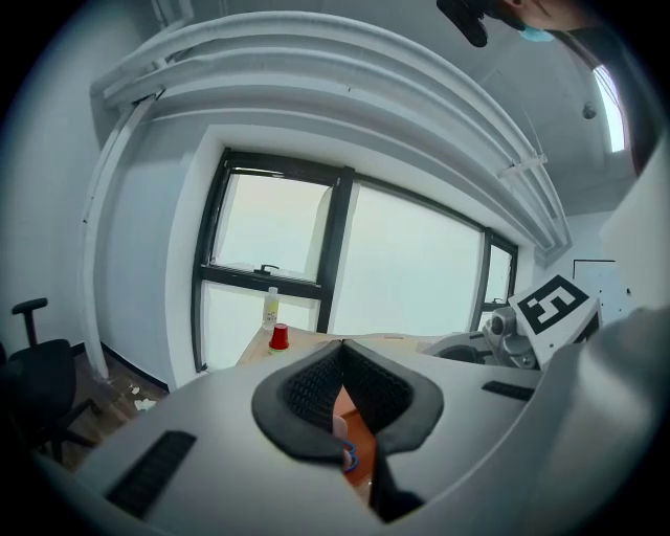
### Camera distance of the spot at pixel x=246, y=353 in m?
0.44

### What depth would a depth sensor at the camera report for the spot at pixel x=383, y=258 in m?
1.16

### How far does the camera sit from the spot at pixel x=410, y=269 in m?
1.21

